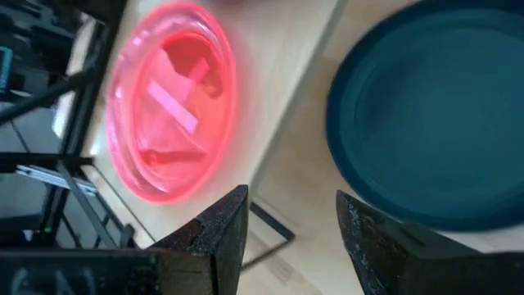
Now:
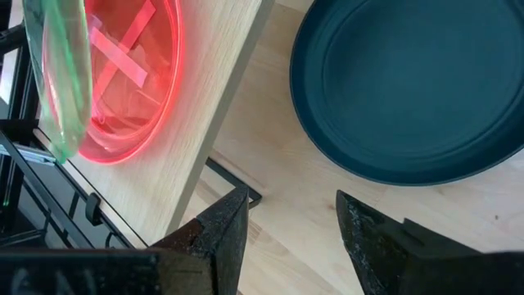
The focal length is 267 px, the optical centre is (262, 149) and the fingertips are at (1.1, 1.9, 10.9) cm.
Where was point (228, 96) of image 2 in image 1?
[278, 135]
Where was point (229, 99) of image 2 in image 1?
[279, 137]
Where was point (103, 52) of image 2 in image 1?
[159, 102]
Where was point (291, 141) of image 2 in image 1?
[325, 183]
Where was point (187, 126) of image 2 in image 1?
[235, 171]
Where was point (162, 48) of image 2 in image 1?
[213, 100]
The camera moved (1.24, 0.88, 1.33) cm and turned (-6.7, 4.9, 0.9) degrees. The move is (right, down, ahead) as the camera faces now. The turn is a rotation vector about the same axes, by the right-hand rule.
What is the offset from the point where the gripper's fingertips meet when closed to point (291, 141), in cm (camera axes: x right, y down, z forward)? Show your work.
In image 1: (325, 183)
Lens distortion: small
Without the rotation = (325, 183) rotated by (6.7, -4.9, -0.9) degrees = (301, 150)
Shift in x = 301 - 291 = 10 px
Pixels from centre = 301 - 262 = 39 px
Depth = (focal length * move right - pixels from centre * move ahead) / shift = (267 * 1.24 - 39 * 1.33) / 10 = (331.08 - 51.87) / 10 = 279.21 / 10 = 27.9 cm
Right of the camera = (x - centre x) * depth / focal length = (291 - 262) * 27.9 / 267 = 3.0 cm
Down from the camera = (y - centre y) * depth / focal length = (141 - 149) * 27.9 / 267 = -0.8 cm
From the fingertips = (right, down, depth) - fingertips = (3.0, -0.8, 27.9) - (1.1, 1.9, 10.9) = (1.9, -2.7, 17.0) cm
Would the fingertips close on that exact spot? no
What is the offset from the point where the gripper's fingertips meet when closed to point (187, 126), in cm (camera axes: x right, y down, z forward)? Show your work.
In image 1: (235, 171)
Lens distortion: small
Without the rotation = (235, 171) rotated by (6.7, -4.9, -0.9) degrees = (212, 140)
Shift in x = 212 - 187 = 25 px
Pixels from centre = 212 - 262 = -50 px
Depth = (focal length * move right - pixels from centre * move ahead) / shift = (267 * 1.24 - (-50) * 1.33) / 25 = (331.08 - (-66.5)) / 25 = 397.58 / 25 = 15.9 cm
Right of the camera = (x - centre x) * depth / focal length = (187 - 262) * 15.9 / 267 = -4.5 cm
Down from the camera = (y - centre y) * depth / focal length = (126 - 149) * 15.9 / 267 = -1.4 cm
From the fingertips = (right, down, depth) - fingertips = (-4.5, -1.4, 15.9) - (1.1, 1.9, 10.9) = (-5.6, -3.3, 5.0) cm
Would the fingertips close on that exact spot? no
